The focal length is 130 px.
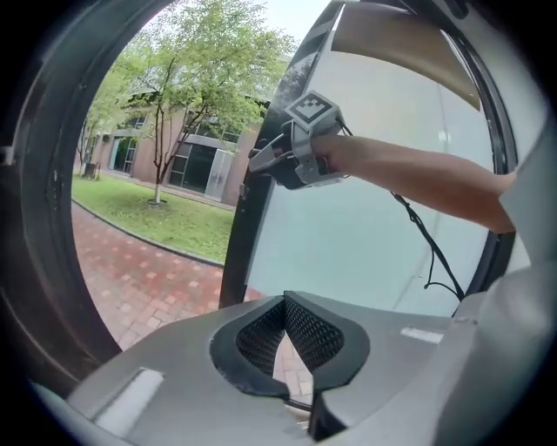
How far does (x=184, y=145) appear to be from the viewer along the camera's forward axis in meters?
5.41

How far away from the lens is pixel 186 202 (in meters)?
4.07

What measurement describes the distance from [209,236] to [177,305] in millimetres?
1617

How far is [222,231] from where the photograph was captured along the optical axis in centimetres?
277.6

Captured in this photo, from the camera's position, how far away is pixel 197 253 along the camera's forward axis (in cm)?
170.2

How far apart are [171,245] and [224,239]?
38.11 inches

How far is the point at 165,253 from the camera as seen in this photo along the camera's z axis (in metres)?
1.42

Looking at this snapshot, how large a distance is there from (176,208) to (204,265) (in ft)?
8.65

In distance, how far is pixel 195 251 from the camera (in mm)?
1725

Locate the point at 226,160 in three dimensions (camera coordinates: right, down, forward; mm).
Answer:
(-2646, -3145, 5933)

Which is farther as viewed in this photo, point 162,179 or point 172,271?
point 162,179

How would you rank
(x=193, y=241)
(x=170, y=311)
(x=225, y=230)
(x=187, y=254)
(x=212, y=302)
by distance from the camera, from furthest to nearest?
1. (x=225, y=230)
2. (x=193, y=241)
3. (x=187, y=254)
4. (x=212, y=302)
5. (x=170, y=311)

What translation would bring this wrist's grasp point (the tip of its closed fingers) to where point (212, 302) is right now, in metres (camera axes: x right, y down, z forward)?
(-0.637, 0.691, 0.937)

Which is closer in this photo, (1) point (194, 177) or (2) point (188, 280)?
(2) point (188, 280)

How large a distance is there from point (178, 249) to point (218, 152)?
6.01 m

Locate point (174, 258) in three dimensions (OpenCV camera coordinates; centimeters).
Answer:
(-137.4, 45.4, 141.7)

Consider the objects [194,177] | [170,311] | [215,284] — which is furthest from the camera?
[194,177]

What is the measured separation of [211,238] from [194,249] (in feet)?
1.76

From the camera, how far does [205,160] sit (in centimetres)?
577.7

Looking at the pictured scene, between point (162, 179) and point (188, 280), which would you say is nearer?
point (188, 280)

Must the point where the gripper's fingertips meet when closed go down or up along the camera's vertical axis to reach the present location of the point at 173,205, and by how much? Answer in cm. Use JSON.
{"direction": "up", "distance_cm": 60.6}

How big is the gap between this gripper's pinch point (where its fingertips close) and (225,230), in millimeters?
3059

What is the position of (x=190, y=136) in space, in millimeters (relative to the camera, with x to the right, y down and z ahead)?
(-4681, -4571, 5328)

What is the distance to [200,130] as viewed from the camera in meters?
5.33

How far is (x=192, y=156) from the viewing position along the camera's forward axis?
5.62 meters

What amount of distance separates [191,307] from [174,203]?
3.87 meters
